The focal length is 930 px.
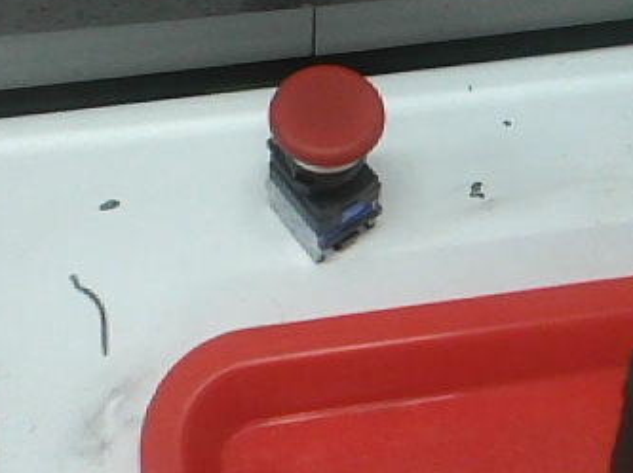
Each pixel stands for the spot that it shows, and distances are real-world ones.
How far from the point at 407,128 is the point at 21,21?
157mm

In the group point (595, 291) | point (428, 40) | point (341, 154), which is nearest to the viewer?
point (341, 154)

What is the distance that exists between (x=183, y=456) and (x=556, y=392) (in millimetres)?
131

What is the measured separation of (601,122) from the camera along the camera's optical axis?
0.389 metres

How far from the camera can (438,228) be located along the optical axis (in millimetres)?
363

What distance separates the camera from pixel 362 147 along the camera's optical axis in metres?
0.295

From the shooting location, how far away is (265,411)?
32.1 centimetres

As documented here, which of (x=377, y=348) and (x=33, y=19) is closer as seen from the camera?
(x=377, y=348)

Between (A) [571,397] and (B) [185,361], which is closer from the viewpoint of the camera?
(B) [185,361]

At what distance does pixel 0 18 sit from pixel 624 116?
0.821 ft

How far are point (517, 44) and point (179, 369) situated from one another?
211 mm

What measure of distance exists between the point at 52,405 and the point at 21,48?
134mm

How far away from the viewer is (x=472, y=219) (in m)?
0.366

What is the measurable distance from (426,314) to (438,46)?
0.145 m

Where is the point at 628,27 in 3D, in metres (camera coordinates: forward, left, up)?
(0.413, -0.139, 0.093)

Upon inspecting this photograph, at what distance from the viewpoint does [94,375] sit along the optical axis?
33.5 centimetres

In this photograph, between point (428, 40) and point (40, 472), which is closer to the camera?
point (40, 472)

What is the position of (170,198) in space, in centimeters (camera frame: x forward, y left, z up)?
(36.9, 5.8, 1.5)

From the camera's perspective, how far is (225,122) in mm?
387

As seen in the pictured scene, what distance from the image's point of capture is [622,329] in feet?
1.048

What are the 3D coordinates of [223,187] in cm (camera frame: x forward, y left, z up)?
(37.2, 3.7, 2.0)

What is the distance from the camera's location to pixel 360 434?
1.065ft

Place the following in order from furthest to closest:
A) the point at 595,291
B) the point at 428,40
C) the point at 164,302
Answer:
the point at 428,40, the point at 164,302, the point at 595,291
